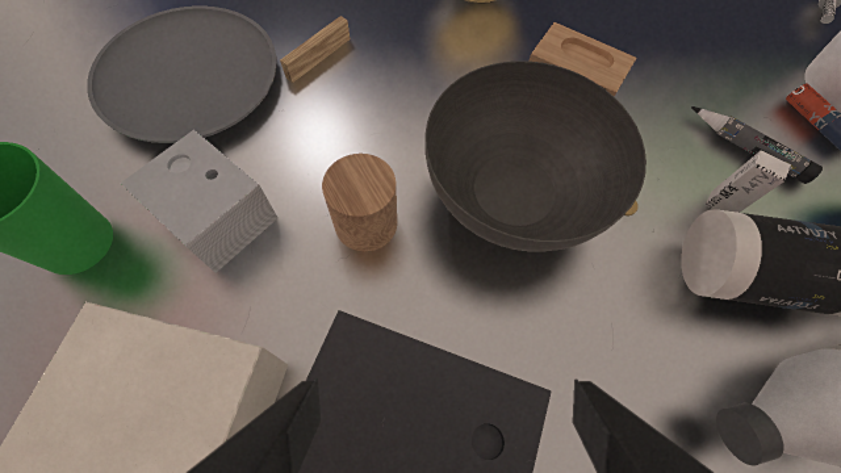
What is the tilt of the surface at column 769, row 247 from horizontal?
~12 deg

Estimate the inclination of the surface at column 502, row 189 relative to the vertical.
~90 deg

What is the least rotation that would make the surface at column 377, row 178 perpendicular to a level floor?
~90 deg

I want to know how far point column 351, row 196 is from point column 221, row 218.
~0.084 meters

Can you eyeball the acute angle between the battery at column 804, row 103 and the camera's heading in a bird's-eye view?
~30 deg

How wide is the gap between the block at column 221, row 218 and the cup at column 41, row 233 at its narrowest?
~0.028 meters

